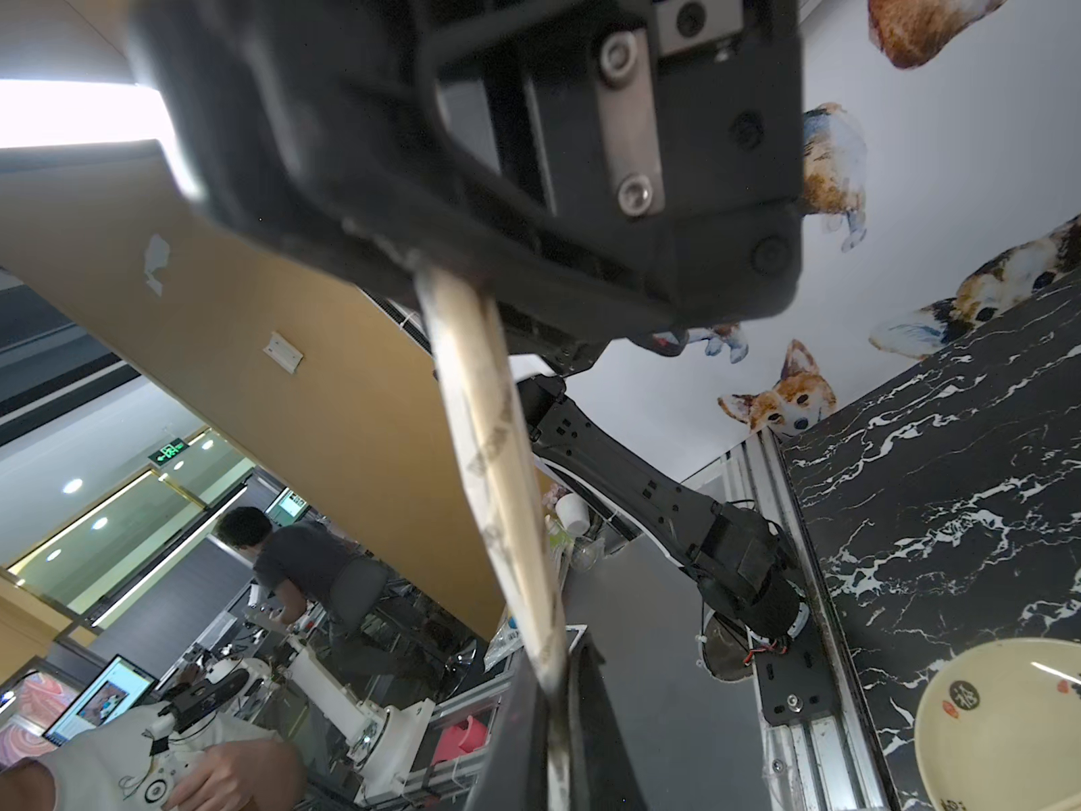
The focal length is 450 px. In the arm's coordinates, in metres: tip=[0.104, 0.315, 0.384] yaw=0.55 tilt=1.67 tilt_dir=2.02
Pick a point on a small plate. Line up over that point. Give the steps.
Small plate: pixel (1039, 716)
Where the gripper would land: below the image
Gap right in the image: about 0.087 m
Gap up in the image: about 0.153 m
Image right, in the arm's axes = (cos(yaw), sin(yaw)) = (cos(0.55), sin(0.55)) = (0.853, 0.523)
Image up, in the arm's axes = (-sin(yaw), cos(yaw)) = (-0.523, 0.853)
Move = gap right * image right + gap up * image up = 0.087 * (0.853, 0.523) + 0.153 * (-0.523, 0.853) = (-0.006, 0.176) m
New position = tip + move = (0.104, 0.315) + (-0.006, 0.176) = (0.098, 0.491) m
Distance to move = sqrt((-0.006)^2 + 0.176^2) = 0.176 m
Lined up already (within 0.02 m)? 0.176 >= 0.02, so no
